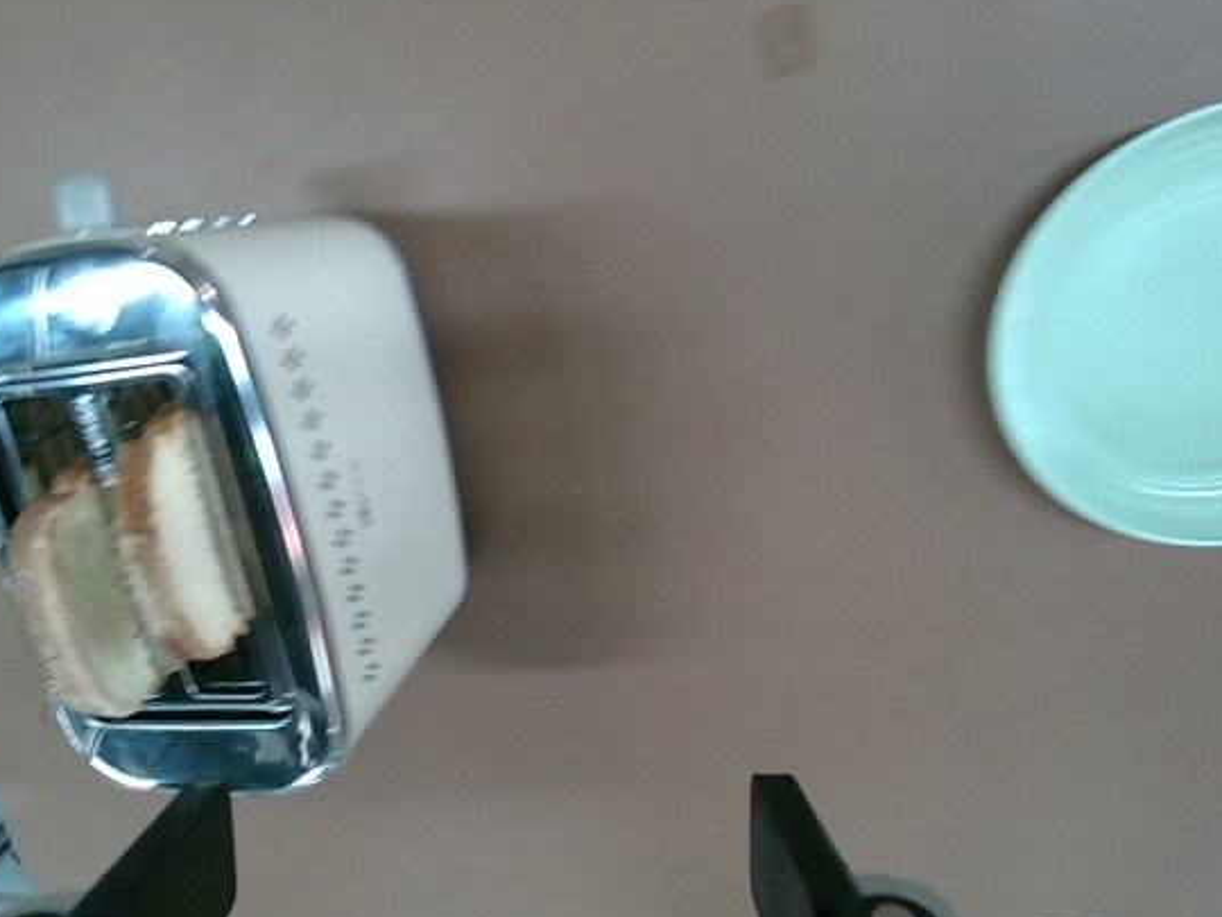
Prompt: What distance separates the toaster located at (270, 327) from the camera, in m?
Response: Depth: 0.346 m.

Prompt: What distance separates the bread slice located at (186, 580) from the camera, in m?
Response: Depth: 0.340 m.

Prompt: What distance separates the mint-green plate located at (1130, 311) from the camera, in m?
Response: Depth: 0.402 m.

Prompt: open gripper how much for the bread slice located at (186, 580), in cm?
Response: I'd estimate 4.4 cm.

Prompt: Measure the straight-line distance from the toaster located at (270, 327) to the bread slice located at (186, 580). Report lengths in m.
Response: About 0.104 m apart.

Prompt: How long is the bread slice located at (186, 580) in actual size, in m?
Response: Best guess, 0.094 m.

